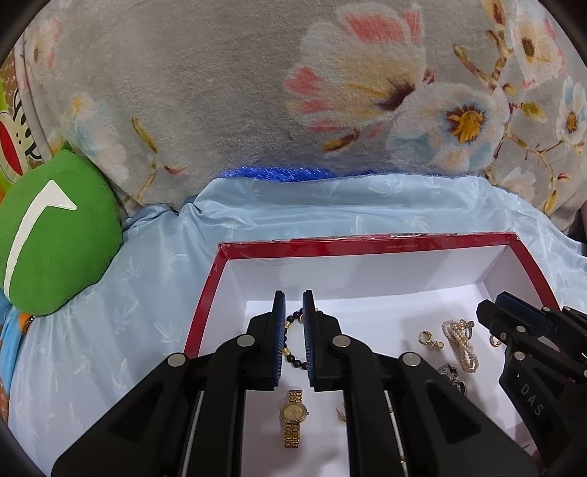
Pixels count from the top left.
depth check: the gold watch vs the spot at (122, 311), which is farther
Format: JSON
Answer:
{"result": "spot at (122, 311)"}
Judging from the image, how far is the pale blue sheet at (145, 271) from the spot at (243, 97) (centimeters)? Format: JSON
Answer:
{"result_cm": 26.8}
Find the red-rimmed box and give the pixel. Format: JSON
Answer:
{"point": [367, 246]}
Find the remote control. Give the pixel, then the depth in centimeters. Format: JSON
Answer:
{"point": null, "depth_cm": null}
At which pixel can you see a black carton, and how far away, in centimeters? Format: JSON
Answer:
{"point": null, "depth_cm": null}
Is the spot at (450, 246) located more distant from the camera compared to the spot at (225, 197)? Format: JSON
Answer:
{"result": false}
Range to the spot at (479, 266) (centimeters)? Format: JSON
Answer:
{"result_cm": 19.8}
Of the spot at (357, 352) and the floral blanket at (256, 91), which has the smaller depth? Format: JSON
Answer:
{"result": "spot at (357, 352)"}
